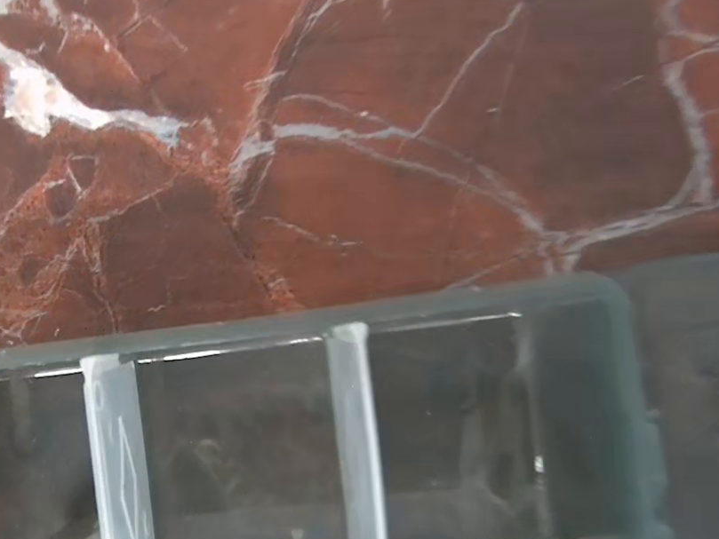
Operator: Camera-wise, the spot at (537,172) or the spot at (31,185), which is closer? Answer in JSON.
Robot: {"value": "spot at (31,185)"}
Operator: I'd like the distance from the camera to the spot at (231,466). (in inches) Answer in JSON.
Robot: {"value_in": 7.6}
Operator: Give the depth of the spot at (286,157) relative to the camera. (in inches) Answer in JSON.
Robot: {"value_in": 8.0}
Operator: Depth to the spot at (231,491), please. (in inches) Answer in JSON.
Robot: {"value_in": 7.5}
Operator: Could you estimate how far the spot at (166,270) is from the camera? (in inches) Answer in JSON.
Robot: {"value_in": 7.6}
